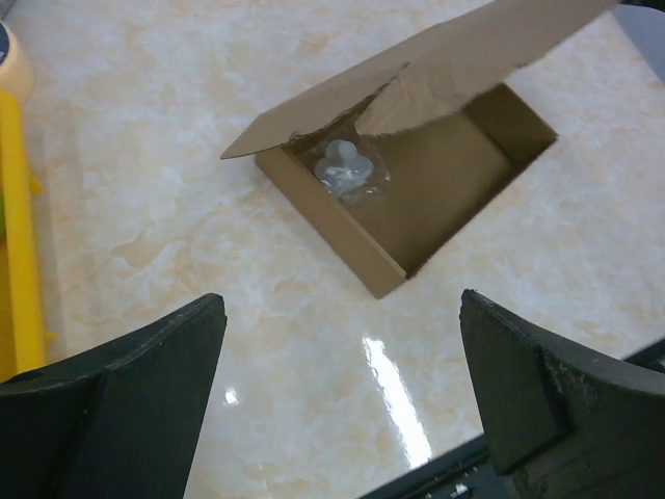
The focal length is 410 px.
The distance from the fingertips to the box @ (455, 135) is 383 millimeters.
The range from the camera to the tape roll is 344 millimeters.
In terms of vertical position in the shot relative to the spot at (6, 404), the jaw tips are further up.
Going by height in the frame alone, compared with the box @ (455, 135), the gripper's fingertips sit lower.
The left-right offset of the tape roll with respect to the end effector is 278 millimeters left.
